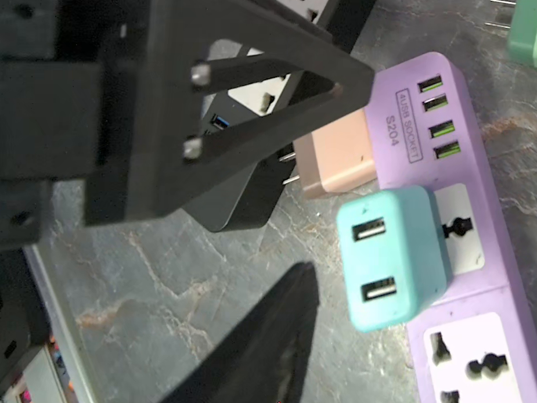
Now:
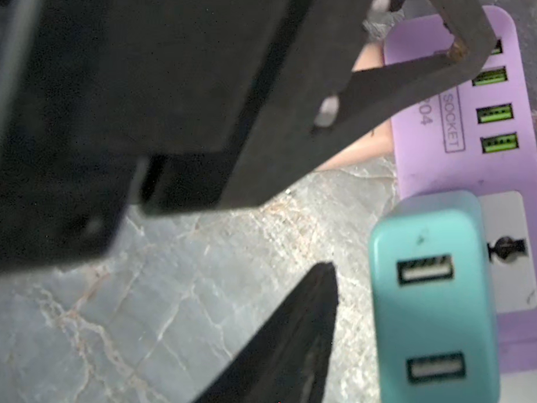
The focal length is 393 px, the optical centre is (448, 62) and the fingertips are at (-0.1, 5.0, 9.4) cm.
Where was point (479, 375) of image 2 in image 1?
[403, 290]
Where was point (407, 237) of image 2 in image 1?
[357, 210]
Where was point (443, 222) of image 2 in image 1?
[378, 198]
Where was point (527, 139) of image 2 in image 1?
[465, 144]
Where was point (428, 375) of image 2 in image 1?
[375, 295]
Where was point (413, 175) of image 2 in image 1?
[389, 183]
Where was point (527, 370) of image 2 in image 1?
[481, 313]
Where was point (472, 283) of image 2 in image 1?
[396, 233]
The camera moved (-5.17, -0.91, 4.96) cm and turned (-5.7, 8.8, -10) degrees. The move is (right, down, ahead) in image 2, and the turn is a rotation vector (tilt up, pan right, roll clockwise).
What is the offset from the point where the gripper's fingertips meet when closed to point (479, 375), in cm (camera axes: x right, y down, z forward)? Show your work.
Match in image 1: (403, 290)
Lens distortion: small
With the camera's turn undone = (403, 290) rotated by (5.7, -8.8, 10) degrees = (309, 232)
Shift in x = 309 - 479 = -170 px
Pixels from centre = 309 - 448 = -139 px
Depth = (focal length * move right - pixels from centre * move ahead) / shift = (393 * (-5.17) - (-139) * 4.96) / (-170) = (-2031.81 - (-689.44)) / (-170) = -1342.37 / (-170) = 7.9 cm
Right of the camera ≈ 0.6 cm
Down from the camera ≈ 5.9 cm
Offset = (right, down, depth) - fingertips = (0.6, 5.9, 7.9) - (-0.1, 5.0, 9.4) = (0.7, 0.9, -1.5) cm
Would the fingertips close on that exact spot? yes
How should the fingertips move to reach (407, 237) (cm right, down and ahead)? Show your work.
Match in image 1: (357, 210)
Lens distortion: small
With the camera's turn undone = (357, 210) rotated by (5.7, -8.8, 10) degrees = (273, 150)
Shift in x = 273 - 407 = -134 px
Pixels from centre = 273 - 448 = -175 px
Depth = (focal length * move right - pixels from centre * move ahead) / shift = (393 * (-5.17) - (-175) * 4.96) / (-134) = (-2031.81 - (-868)) / (-134) = -1163.81 / (-134) = 8.7 cm
Right of the camera ≈ -0.9 cm
Down from the camera ≈ 3.6 cm
Offset = (right, down, depth) - fingertips = (-0.9, 3.6, 8.7) - (-0.1, 5.0, 9.4) = (-0.8, -1.4, -0.7) cm
Would the fingertips close on that exact spot? maybe
